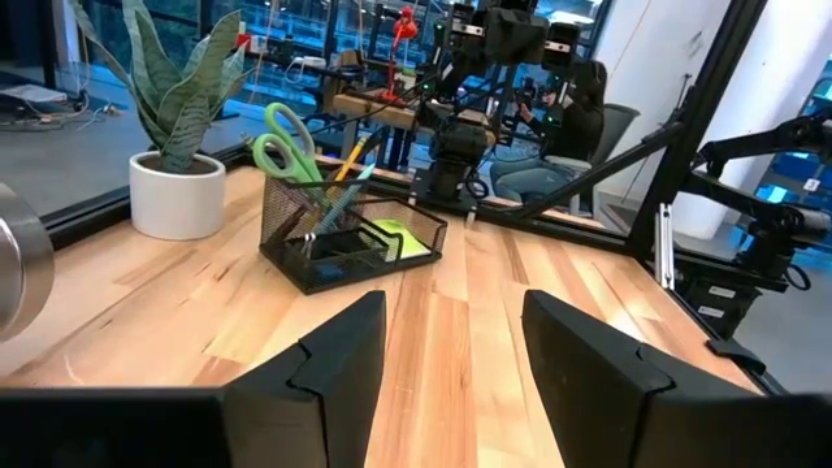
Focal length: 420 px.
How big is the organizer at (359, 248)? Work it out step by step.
True size ≈ 24.2 cm
Opposite edges: (262, 235), (444, 240)
Apparent size = √((444 - 262)² + (240 - 235)²) = 182 px
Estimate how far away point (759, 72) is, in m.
3.180
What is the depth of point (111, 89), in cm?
438.6
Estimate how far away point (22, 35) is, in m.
3.531
